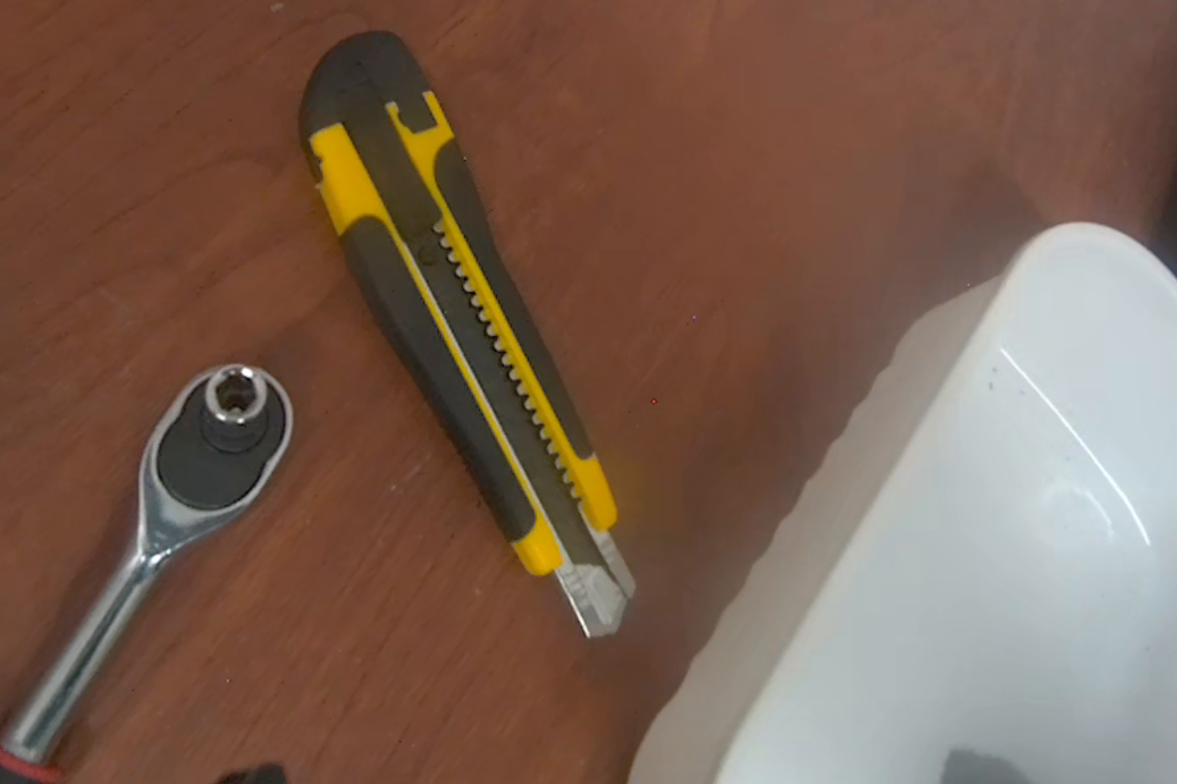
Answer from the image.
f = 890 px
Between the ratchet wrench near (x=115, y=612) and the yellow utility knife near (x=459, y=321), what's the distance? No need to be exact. Straight line: 10 centimeters.
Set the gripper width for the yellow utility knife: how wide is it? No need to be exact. Roughly 4 centimeters.
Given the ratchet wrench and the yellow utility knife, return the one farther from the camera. The yellow utility knife is the more distant one.
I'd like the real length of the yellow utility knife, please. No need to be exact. around 16 centimeters
